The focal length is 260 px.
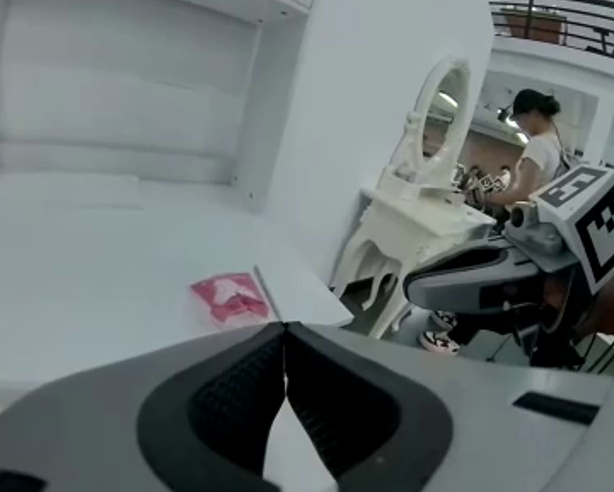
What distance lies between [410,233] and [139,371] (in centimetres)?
116.4

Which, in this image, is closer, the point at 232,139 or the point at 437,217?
the point at 232,139

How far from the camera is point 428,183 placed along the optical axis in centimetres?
137.8

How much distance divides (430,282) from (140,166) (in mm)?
740

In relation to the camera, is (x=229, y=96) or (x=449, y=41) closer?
(x=229, y=96)

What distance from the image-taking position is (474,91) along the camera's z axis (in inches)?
56.67

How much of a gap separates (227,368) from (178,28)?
2.530 ft

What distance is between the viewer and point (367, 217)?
4.252 ft

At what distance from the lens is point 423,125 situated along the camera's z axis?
4.056ft

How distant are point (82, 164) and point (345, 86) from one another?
3.060ft

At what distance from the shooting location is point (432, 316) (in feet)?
5.839

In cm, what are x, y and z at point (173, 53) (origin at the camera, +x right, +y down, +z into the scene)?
(-34.8, -49.4, 49.9)

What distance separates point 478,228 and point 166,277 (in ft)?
5.113

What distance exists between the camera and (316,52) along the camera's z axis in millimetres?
723

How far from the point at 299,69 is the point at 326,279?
119.6 centimetres

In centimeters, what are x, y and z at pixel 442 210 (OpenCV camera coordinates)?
(74.1, -17.0, 132.9)

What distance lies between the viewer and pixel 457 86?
1.295 m

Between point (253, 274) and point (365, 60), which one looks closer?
point (253, 274)

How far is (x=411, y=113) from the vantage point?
1172 mm

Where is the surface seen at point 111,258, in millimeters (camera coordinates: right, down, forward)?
(-315, 32, 357)

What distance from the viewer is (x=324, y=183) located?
1.096 m

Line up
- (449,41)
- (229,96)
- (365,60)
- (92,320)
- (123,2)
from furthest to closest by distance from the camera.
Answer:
(449,41)
(365,60)
(229,96)
(123,2)
(92,320)

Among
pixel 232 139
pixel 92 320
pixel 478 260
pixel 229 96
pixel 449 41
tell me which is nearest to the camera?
pixel 478 260
